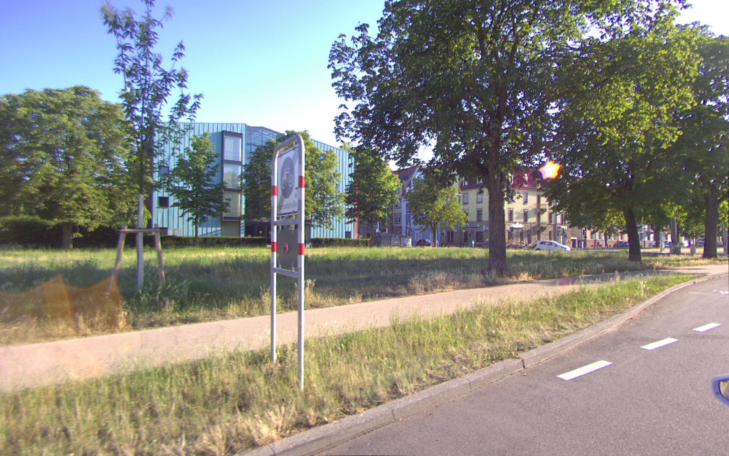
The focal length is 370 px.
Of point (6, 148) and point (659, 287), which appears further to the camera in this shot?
point (6, 148)

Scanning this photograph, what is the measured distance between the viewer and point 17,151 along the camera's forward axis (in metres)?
21.3

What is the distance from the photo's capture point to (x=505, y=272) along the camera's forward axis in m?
11.8

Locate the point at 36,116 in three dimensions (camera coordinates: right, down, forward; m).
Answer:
(-21.26, -7.05, 24.03)

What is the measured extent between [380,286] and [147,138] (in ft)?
18.5

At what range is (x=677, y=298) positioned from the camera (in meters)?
8.87

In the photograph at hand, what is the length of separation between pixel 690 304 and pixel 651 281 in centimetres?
229

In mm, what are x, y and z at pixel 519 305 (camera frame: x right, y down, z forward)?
(2672, 1255, 6567)

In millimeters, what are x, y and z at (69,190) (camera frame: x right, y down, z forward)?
(-17275, -2253, 21659)

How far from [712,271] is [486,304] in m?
14.3

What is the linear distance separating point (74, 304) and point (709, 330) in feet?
33.6

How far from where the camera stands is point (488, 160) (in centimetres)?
1167

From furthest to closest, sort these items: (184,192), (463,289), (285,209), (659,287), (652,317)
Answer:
(184,192), (659,287), (463,289), (652,317), (285,209)

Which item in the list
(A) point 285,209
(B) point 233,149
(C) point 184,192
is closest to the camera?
(A) point 285,209

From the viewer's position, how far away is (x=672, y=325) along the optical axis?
20.7 feet

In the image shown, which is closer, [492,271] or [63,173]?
[492,271]

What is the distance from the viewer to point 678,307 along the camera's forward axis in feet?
25.5

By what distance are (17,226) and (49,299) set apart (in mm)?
30825

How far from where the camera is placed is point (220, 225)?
44.6 meters

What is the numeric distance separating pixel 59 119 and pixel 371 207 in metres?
25.3

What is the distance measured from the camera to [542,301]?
7.48 meters

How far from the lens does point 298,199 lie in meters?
3.45

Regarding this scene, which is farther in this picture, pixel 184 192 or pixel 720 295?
pixel 184 192
